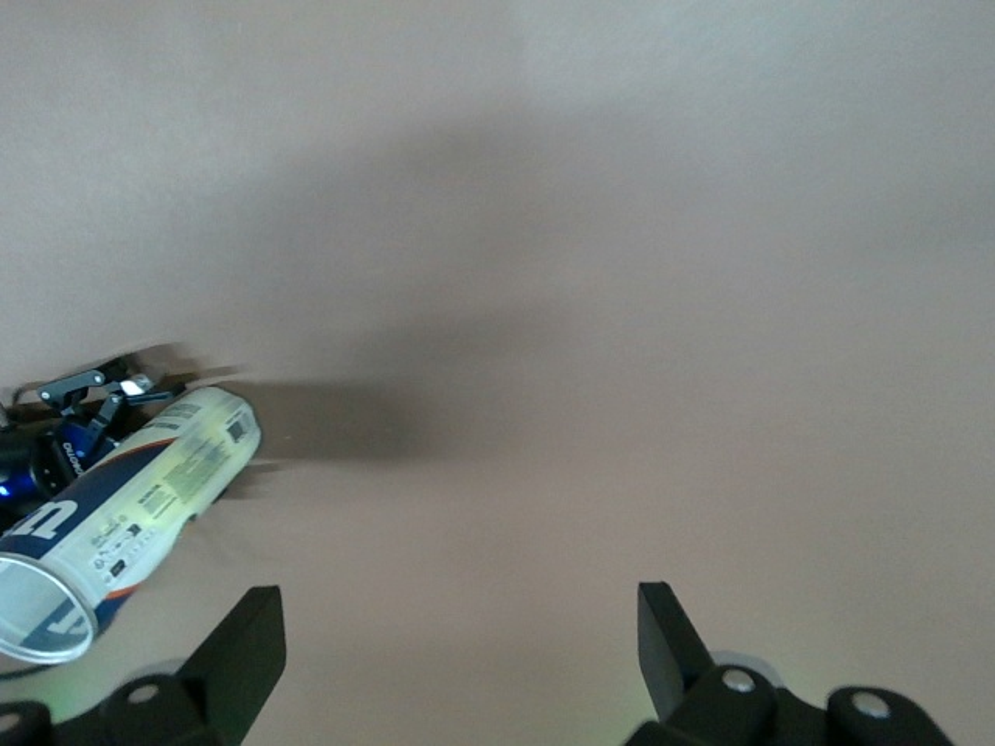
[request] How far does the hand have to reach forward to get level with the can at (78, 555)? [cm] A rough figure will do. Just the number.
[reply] 14
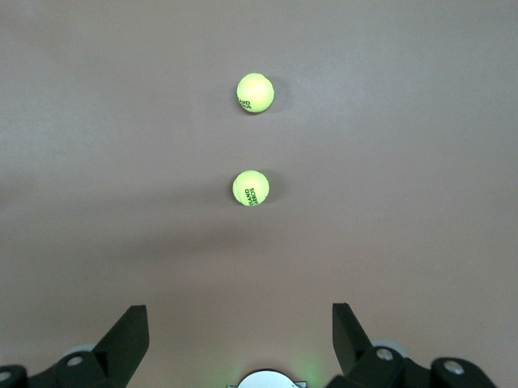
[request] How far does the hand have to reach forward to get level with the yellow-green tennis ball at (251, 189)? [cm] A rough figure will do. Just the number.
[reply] 42
